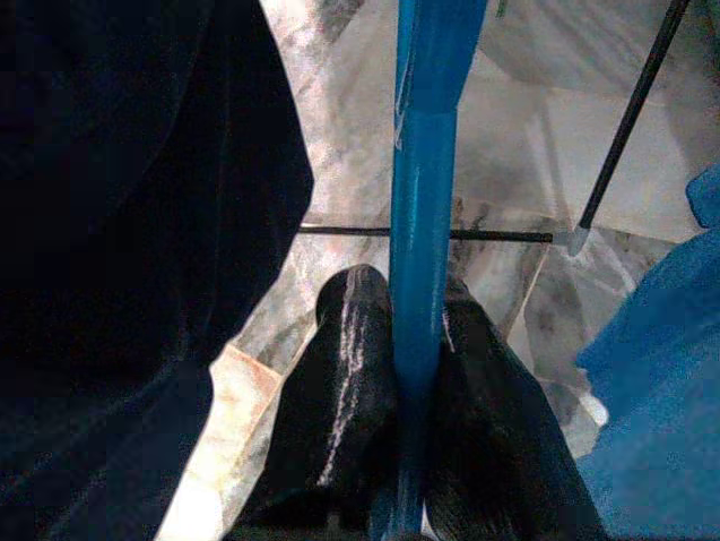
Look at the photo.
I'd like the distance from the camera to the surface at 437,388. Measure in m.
about 0.066 m
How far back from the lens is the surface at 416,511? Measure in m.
about 0.072 m
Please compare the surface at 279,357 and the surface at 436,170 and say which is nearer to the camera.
the surface at 436,170
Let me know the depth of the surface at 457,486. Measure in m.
about 0.062 m
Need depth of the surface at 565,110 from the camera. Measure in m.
about 0.897 m
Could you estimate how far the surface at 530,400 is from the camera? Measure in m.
about 0.061 m
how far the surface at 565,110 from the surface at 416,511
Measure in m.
about 0.979 m
